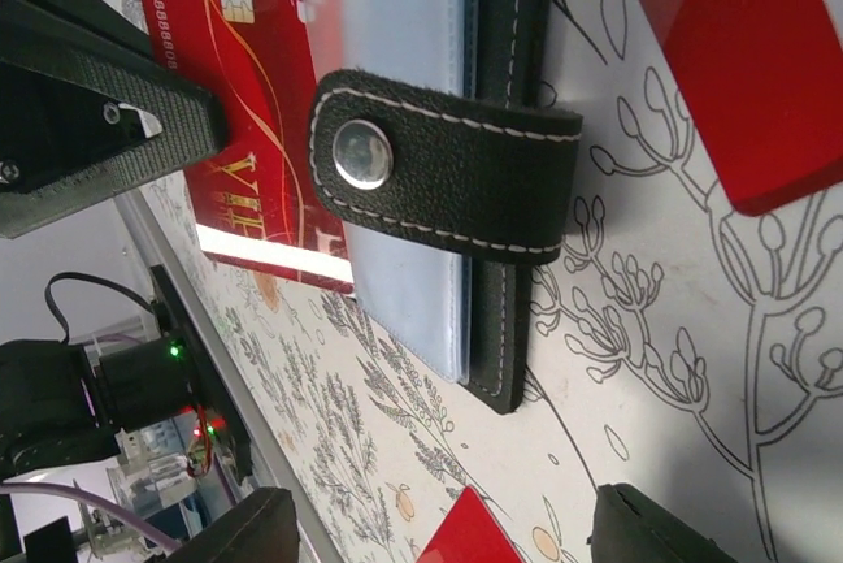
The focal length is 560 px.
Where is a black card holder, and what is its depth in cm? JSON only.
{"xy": [470, 198], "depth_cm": 7.6}
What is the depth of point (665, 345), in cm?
8.6
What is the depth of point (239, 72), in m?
0.137
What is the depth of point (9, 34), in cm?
13.2
